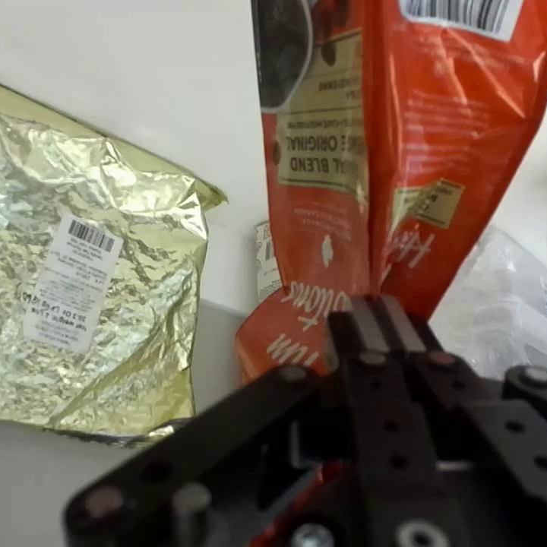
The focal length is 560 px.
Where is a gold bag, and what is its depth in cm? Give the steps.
Location: (14, 173)
Edge pixels: (2, 419), (100, 133)
Size in pixels = √((100 - 2)² + (419 - 133)²) = 302 px
Actual size ≈ 24.8 cm
Depth = focal length · actual size / size in pixels = 560 · 24.8 / 302 = 46.0 cm
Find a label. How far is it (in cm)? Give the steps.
Location: (62, 314)
Edge pixels: (48, 345), (88, 224)
Size in pixels = √((88 - 48)² + (345 - 224)²) = 127 px
Actual size ≈ 10.8 cm
Depth = focal length · actual size / size in pixels = 560 · 10.8 / 127 = 47.6 cm
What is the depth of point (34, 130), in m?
0.458
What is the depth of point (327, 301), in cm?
18.6
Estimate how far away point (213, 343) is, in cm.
59.7
